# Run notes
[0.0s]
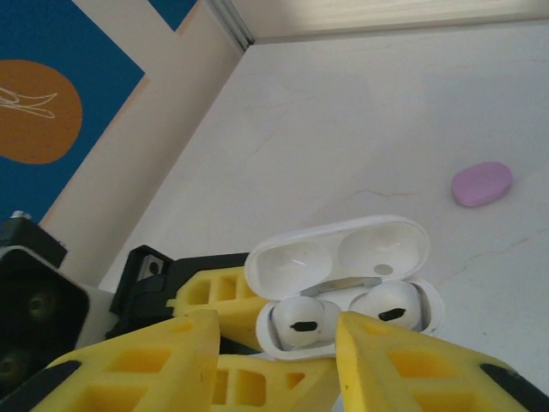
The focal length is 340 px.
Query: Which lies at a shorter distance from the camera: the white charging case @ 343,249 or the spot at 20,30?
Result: the white charging case @ 343,249
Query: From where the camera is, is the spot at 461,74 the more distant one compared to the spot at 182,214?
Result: nope
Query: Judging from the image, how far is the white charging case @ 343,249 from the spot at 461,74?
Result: 479 mm
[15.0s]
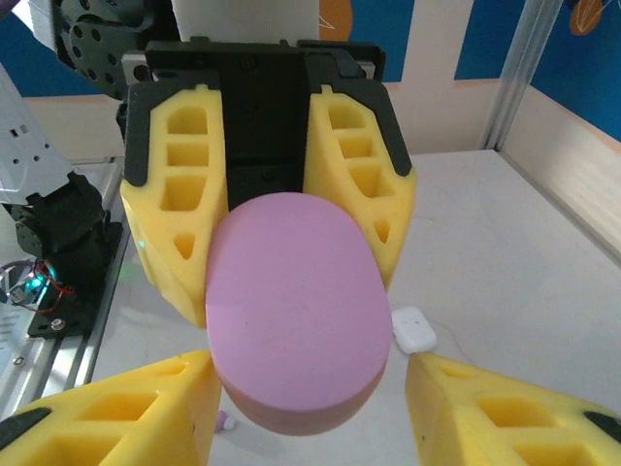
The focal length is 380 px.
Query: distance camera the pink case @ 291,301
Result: 84 mm
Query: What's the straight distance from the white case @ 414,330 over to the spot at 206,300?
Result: 394 mm
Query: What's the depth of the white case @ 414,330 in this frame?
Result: 435 mm
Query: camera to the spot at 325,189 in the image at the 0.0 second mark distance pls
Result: 486 mm
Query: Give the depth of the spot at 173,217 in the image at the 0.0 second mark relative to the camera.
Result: 618 mm
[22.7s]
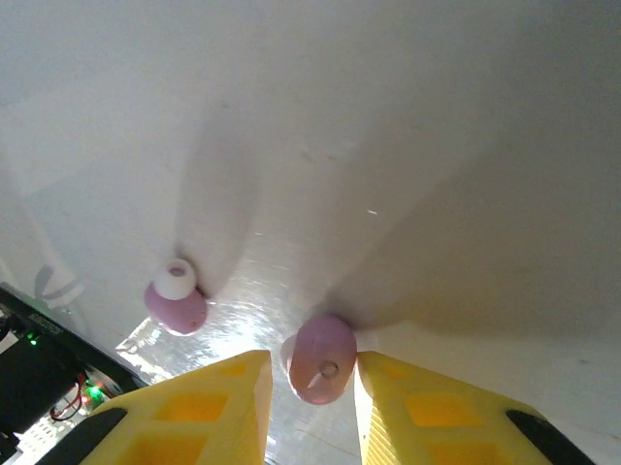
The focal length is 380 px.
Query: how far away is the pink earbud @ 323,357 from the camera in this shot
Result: 81 mm
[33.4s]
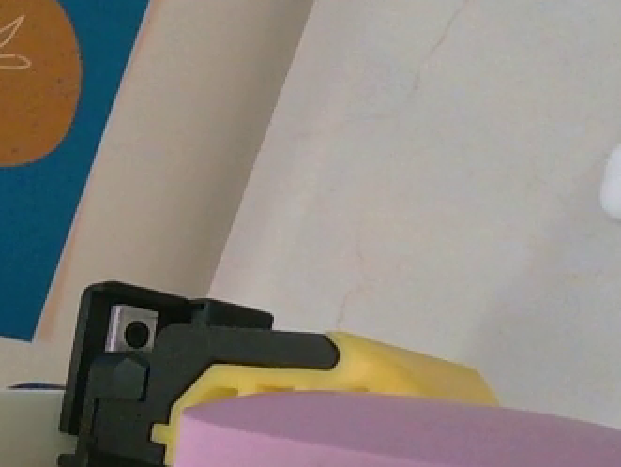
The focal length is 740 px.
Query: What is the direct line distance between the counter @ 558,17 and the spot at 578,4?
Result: 15 mm
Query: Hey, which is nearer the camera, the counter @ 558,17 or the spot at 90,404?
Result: the spot at 90,404
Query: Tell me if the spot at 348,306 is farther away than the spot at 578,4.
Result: yep
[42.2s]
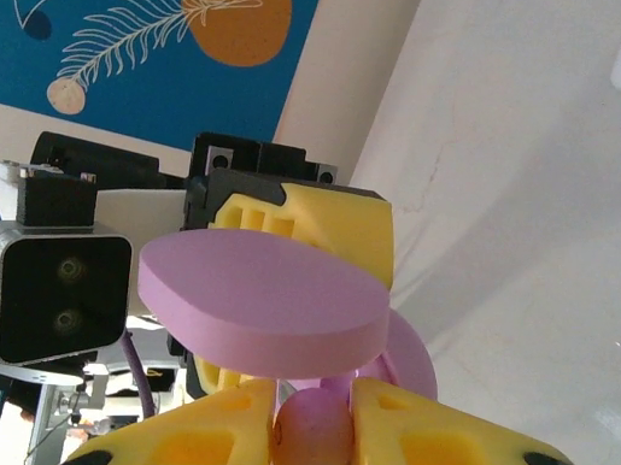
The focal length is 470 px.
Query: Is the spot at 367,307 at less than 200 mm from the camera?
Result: yep
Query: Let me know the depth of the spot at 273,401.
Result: 79 mm
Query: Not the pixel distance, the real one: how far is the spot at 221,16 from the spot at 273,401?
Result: 688 mm
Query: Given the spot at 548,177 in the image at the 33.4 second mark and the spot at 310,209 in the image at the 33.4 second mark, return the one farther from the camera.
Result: the spot at 310,209 in the image at the 33.4 second mark
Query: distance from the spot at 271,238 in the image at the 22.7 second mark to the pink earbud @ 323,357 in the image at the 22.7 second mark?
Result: 28 mm
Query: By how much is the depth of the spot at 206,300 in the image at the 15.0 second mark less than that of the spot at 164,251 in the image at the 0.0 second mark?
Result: 504 mm
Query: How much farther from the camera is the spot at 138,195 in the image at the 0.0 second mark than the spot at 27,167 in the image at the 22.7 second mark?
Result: 573 mm
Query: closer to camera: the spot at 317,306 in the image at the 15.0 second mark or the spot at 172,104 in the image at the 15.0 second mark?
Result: the spot at 317,306 in the image at the 15.0 second mark
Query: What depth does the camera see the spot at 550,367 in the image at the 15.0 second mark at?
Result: 425 mm
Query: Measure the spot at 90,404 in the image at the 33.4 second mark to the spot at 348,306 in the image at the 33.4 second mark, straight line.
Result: 425 mm
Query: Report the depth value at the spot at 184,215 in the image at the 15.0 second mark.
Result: 89 mm
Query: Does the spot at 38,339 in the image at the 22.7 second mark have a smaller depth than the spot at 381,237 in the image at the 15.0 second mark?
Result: nope
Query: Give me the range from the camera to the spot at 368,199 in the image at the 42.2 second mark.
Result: 134 mm
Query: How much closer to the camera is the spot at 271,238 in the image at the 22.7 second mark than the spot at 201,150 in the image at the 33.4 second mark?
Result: 665 mm
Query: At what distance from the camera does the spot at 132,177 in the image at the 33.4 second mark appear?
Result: 715 mm
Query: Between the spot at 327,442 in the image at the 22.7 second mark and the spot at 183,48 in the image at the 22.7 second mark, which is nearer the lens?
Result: the spot at 183,48 in the image at the 22.7 second mark
